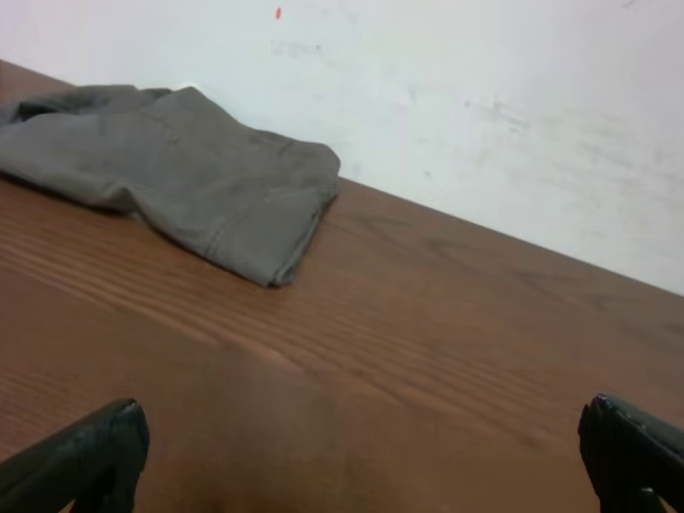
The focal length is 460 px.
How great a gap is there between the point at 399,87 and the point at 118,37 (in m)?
0.35

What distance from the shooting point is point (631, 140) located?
52.1 cm

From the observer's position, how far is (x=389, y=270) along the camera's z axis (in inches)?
18.12

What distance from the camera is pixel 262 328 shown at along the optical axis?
34.7cm

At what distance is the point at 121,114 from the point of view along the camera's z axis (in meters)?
0.48

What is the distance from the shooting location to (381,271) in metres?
0.45

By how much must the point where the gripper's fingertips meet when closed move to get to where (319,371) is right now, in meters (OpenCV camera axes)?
(-0.019, 0.047, 0.231)

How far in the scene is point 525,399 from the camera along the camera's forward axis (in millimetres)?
358

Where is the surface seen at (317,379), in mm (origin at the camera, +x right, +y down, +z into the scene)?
(-17, 85, 319)

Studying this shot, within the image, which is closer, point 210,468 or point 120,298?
point 210,468

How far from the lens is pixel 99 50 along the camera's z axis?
1.937 ft

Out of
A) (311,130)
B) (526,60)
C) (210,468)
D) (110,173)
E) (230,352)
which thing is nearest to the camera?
(210,468)

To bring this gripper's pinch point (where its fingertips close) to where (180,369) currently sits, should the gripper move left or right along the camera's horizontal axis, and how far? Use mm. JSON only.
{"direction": "left", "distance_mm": 105}

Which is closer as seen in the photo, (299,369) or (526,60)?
(299,369)

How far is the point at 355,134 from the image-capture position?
58.2 centimetres

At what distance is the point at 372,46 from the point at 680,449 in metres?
0.53

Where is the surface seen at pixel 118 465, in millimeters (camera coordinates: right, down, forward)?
(-41, 38, 87)

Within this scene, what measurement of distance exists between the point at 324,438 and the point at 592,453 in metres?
0.21

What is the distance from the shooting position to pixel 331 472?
0.867 ft

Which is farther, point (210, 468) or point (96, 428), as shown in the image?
point (210, 468)

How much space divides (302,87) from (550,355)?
0.41 meters

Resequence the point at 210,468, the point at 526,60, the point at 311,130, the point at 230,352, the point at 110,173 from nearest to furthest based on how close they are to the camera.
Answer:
the point at 210,468
the point at 230,352
the point at 110,173
the point at 526,60
the point at 311,130

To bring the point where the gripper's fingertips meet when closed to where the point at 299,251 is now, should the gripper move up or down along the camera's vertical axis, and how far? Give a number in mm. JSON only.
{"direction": "up", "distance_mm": 38}

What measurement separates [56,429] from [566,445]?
12.88 inches

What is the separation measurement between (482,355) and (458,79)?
31.9cm

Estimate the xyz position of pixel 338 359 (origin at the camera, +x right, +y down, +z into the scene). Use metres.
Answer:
(-0.002, 0.076, 0.340)

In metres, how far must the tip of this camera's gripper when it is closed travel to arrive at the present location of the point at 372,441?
0.21
